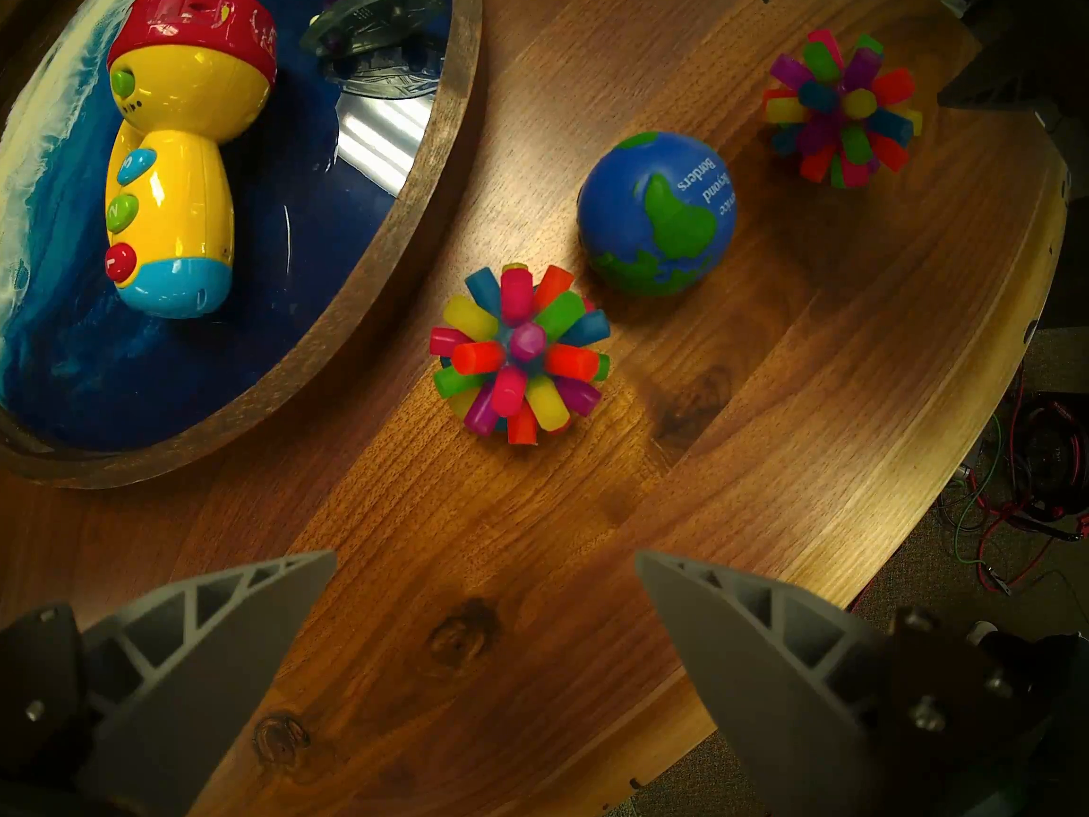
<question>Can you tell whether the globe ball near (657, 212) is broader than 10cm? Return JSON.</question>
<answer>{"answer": false}</answer>
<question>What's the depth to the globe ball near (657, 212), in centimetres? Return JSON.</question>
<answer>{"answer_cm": 15.6}</answer>
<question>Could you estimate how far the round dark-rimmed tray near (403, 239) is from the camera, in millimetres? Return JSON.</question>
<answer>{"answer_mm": 181}</answer>
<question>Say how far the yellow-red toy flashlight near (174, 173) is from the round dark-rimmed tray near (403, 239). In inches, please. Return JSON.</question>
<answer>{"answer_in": 4.0}</answer>
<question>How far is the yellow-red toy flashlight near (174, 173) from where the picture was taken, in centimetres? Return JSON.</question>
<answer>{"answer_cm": 16.8}</answer>
